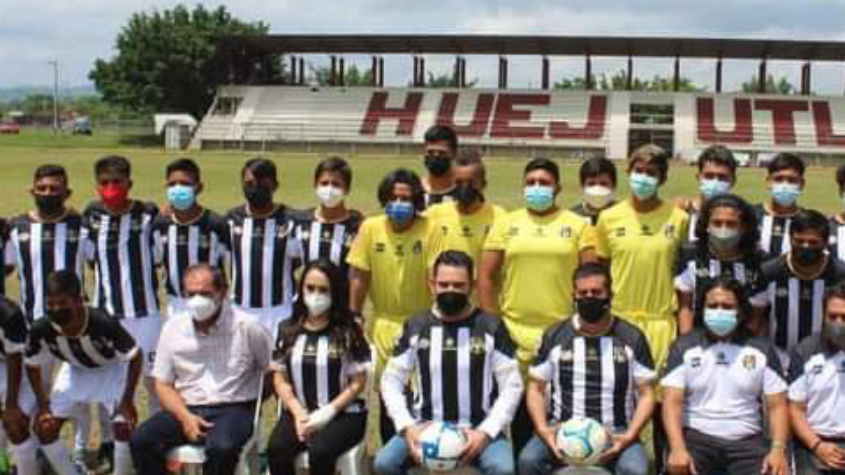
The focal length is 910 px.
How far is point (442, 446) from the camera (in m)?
4.406
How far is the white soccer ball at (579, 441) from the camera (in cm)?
437.5
